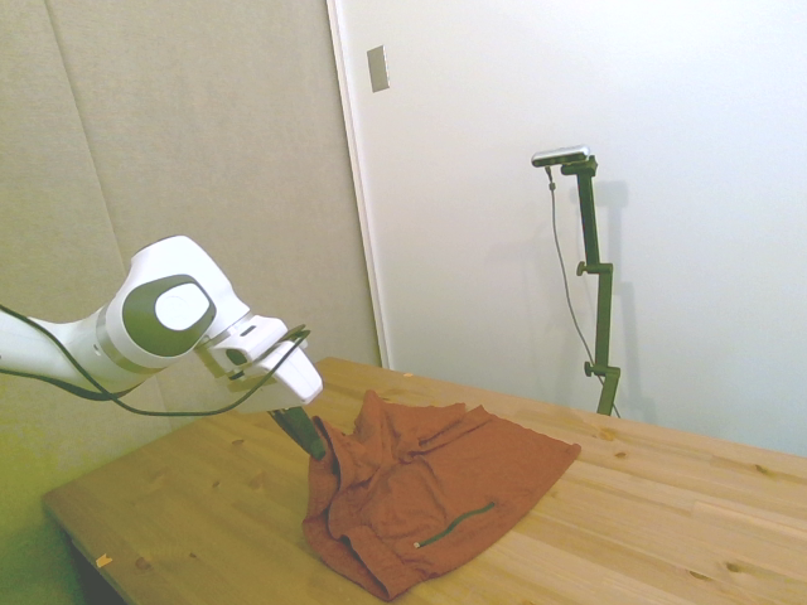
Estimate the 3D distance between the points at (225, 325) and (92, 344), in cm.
13.6
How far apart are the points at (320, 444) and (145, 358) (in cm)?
26.5
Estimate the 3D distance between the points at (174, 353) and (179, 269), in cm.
10.6
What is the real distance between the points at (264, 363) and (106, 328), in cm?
16.3
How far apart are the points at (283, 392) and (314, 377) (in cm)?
4.5
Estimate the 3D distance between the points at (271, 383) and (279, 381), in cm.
2.2
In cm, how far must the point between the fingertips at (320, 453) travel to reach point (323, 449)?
0.9
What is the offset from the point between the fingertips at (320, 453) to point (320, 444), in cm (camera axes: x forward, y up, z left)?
-0.7, 1.4, -0.1
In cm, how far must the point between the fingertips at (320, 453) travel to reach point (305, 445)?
2.8
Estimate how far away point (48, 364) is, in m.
0.534
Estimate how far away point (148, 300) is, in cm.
51.1
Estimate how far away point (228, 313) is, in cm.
60.6
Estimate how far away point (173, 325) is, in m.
0.523
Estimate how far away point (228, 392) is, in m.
0.703
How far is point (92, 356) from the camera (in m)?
0.528
